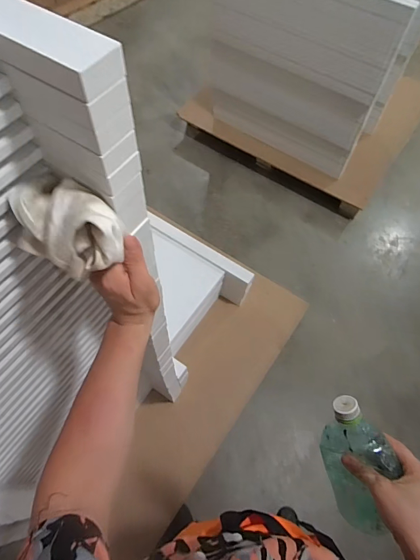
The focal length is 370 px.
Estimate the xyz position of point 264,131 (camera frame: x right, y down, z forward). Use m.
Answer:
(0.283, -0.774, 1.955)

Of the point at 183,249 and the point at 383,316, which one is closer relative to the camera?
the point at 183,249

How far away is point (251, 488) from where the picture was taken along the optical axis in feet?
4.312

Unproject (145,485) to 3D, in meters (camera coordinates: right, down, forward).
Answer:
(-0.188, 0.599, 1.094)

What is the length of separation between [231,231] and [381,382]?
37.92 inches

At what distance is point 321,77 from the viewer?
1.602 m

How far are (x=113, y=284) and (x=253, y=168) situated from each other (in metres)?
1.796

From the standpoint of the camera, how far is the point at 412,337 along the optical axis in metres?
1.543

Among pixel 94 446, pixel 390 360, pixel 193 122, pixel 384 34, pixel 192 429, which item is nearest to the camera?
pixel 94 446

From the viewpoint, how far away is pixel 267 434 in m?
1.390

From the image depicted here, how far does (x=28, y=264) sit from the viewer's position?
0.462 m

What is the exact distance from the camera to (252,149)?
2022mm

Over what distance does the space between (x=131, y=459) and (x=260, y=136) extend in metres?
1.633

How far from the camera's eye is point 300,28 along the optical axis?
1.523 m

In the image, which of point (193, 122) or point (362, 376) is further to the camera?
point (193, 122)

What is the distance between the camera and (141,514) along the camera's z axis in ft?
3.509

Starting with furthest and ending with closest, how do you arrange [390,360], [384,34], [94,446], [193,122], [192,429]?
[193,122] → [390,360] → [384,34] → [192,429] → [94,446]

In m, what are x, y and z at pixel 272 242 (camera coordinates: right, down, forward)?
(0.307, -0.183, 1.849)

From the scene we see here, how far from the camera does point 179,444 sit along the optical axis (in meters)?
1.139

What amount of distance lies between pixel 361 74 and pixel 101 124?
1.480 metres

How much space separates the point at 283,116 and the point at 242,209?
494mm

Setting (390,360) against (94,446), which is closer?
(94,446)

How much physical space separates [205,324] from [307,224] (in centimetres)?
80.8
